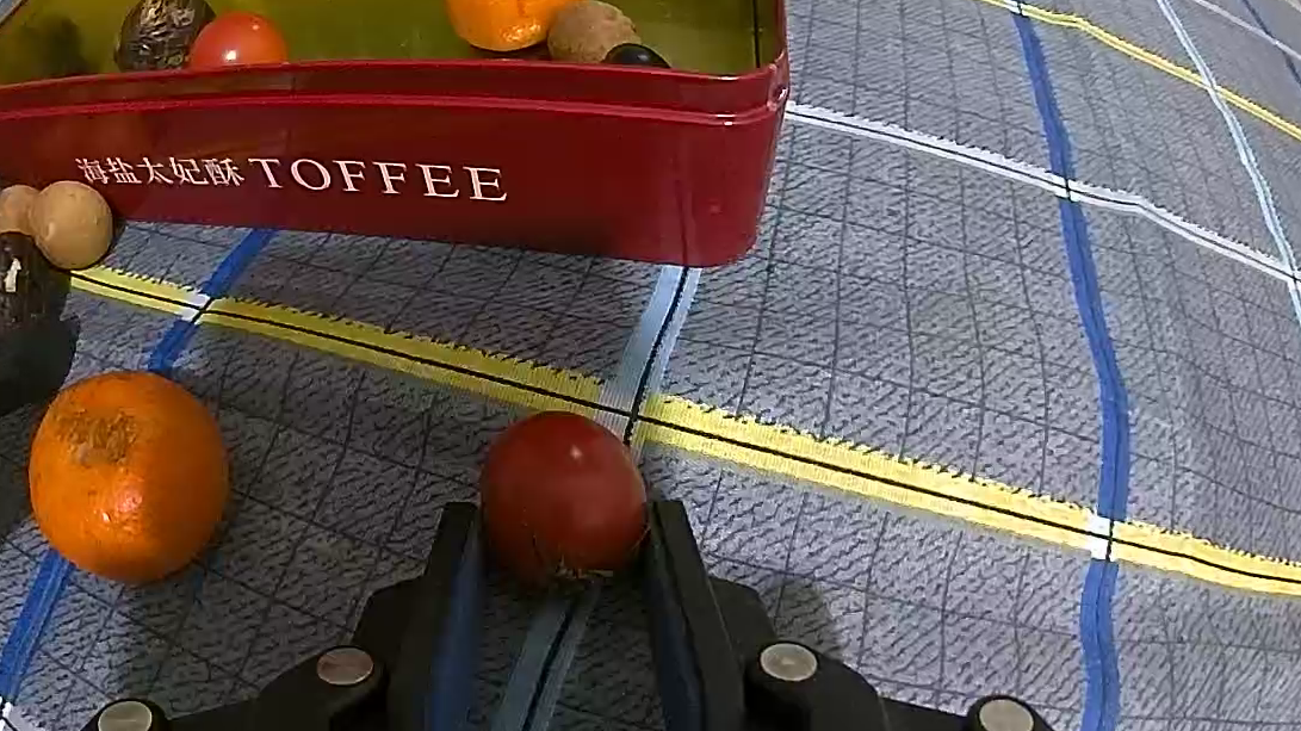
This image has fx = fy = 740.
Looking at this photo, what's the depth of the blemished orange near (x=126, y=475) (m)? approx. 0.11 m
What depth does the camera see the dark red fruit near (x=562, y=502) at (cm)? approx. 11 cm
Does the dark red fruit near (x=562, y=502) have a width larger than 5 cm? no
